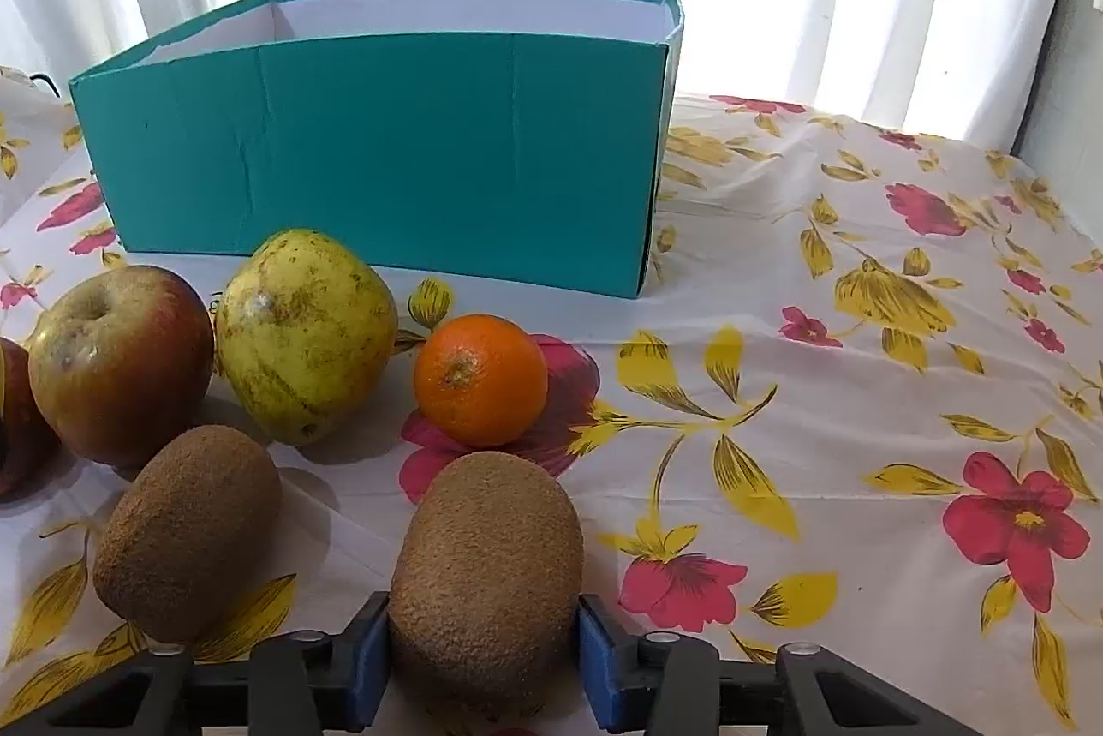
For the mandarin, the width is 0.040 m.
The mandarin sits 0.181 m from the camera.
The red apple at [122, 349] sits 0.172 m from the camera.
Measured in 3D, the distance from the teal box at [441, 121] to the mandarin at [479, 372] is 0.108 m.
